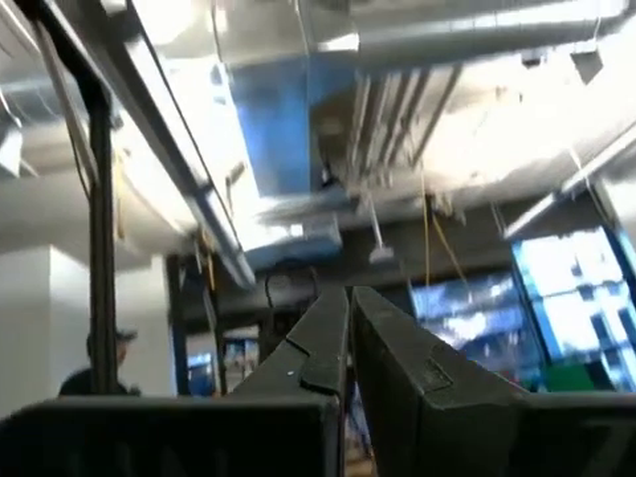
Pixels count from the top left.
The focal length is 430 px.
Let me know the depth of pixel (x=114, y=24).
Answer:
It's about 140.4 centimetres away.
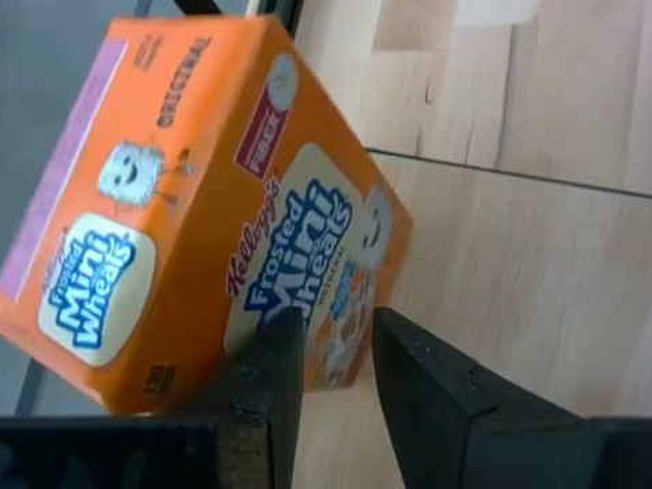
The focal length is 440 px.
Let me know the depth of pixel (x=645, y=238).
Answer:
It's about 15.7 centimetres away.
